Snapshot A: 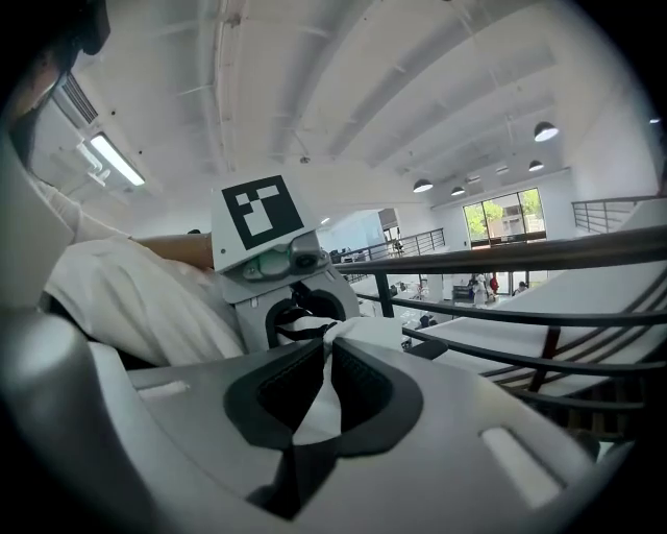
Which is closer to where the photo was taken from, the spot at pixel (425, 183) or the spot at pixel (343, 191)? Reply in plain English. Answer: The spot at pixel (425, 183) is nearer.
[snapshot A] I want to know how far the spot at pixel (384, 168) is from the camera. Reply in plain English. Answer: Estimated at 4.49 m.
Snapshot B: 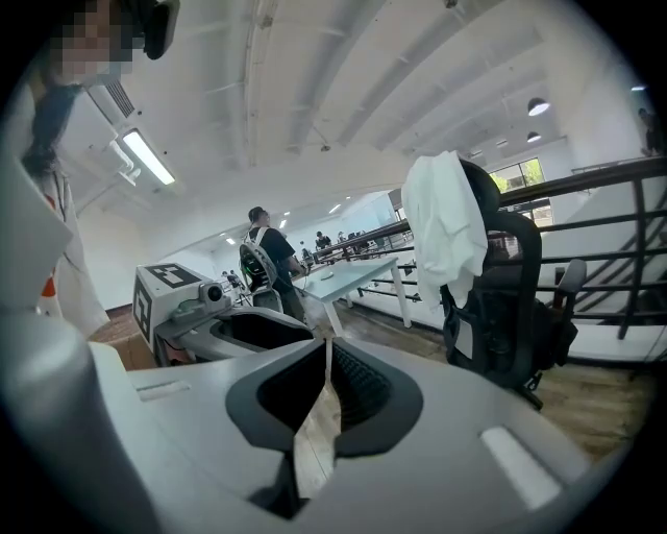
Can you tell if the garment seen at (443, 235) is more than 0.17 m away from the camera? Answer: Yes
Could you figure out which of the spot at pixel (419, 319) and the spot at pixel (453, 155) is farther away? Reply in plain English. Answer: It would be the spot at pixel (419, 319).
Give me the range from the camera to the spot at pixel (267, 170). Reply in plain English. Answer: About 3.25 m.
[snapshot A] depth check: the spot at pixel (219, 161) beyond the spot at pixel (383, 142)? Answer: No
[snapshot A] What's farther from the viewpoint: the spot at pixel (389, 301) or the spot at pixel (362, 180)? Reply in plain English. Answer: My answer is the spot at pixel (362, 180).
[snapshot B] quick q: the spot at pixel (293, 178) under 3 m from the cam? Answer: No
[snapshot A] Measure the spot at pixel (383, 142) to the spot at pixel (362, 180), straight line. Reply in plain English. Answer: It's about 1.22 m.
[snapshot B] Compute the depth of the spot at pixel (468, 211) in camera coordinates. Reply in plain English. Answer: I'd estimate 0.24 m.
